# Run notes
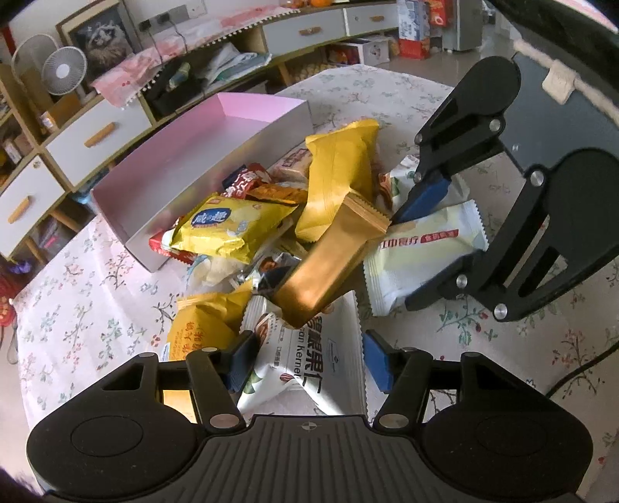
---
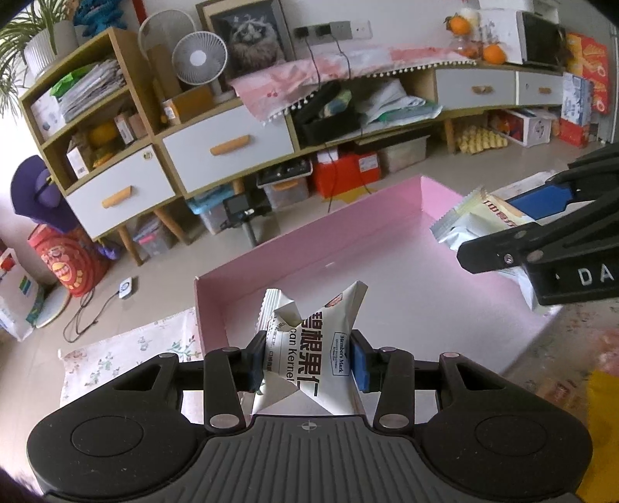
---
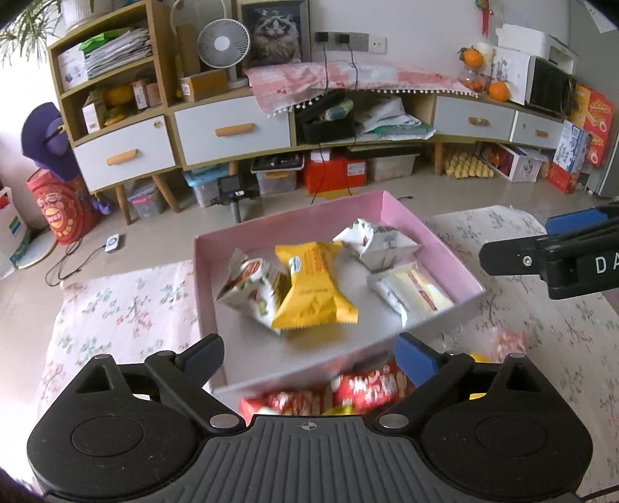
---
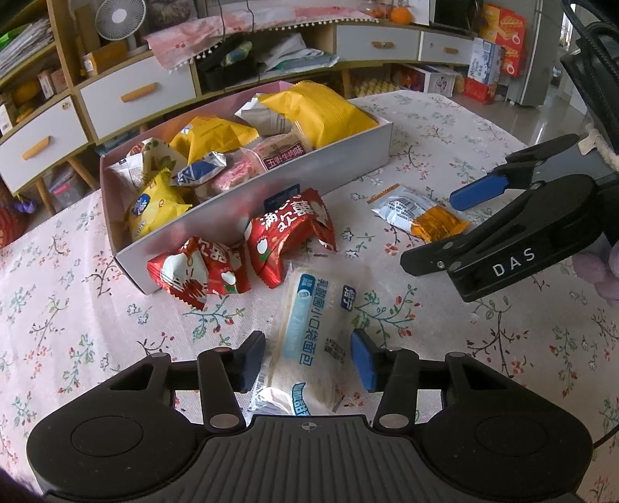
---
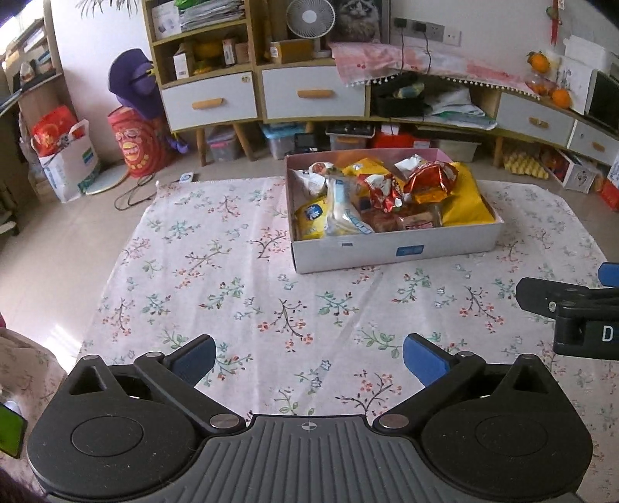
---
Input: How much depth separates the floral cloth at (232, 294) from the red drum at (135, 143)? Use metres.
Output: 0.735 m.
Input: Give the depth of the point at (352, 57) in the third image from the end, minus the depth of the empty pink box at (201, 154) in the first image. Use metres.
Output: 0.582 m.
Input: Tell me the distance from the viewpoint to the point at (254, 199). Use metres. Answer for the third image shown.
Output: 1.043 m.
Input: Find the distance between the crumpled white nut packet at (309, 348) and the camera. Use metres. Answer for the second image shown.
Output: 0.122 m.
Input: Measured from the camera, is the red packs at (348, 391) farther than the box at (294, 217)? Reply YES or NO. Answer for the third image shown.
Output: NO.
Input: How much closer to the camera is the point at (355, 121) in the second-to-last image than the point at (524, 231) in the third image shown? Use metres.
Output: 0.148 m.
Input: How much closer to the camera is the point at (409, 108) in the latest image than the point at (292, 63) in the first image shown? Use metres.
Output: 0.281 m.
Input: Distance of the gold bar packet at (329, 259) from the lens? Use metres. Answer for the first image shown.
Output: 0.179 m.
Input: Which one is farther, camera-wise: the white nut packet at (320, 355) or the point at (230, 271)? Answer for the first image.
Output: The point at (230, 271).
